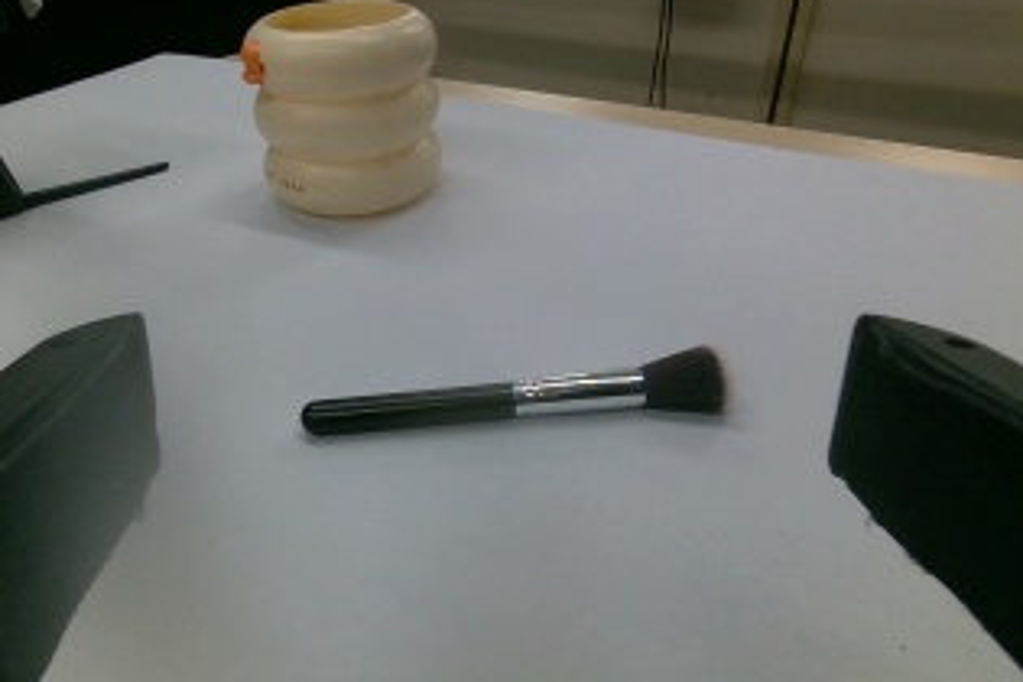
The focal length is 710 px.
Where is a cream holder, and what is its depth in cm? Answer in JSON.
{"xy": [339, 56], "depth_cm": 33.5}
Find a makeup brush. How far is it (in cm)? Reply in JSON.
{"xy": [680, 381], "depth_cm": 24.4}
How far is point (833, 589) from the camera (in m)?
0.188
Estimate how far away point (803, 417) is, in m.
0.243
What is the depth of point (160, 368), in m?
0.284
